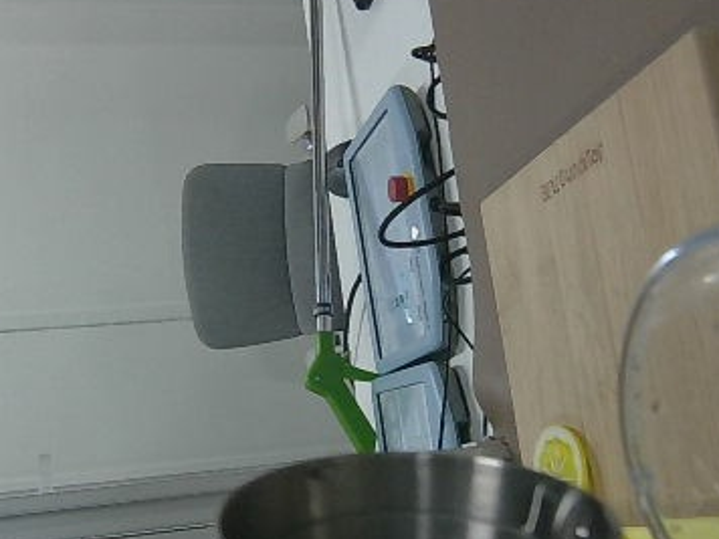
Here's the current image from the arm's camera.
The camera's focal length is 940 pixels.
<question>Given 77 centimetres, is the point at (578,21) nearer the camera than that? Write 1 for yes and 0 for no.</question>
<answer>1</answer>
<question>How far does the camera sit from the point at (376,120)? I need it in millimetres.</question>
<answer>1098</answer>
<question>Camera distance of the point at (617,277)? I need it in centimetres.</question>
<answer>48.8</answer>
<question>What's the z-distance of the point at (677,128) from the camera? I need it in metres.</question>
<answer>0.436</answer>
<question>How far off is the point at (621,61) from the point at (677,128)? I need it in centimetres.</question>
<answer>8.1</answer>
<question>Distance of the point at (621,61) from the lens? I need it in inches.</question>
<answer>19.8</answer>
